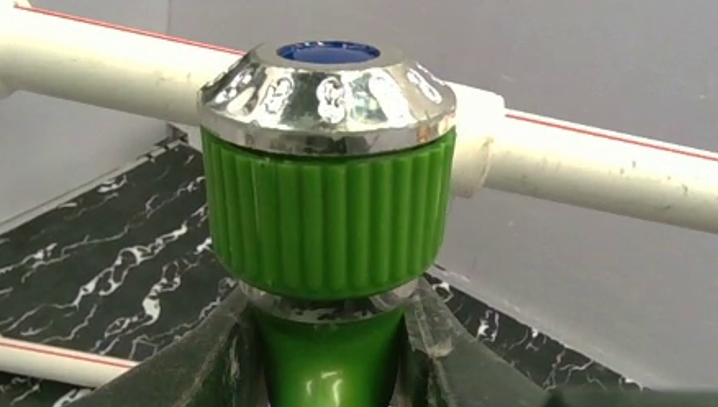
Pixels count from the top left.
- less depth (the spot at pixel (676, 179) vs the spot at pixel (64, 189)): spot at pixel (676, 179)
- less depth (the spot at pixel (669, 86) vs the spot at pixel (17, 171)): spot at pixel (669, 86)
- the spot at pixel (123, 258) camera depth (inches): 27
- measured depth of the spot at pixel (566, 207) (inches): 26
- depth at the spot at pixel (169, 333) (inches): 25
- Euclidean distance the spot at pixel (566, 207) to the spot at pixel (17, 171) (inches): 22
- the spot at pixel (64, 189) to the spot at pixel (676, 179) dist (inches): 30
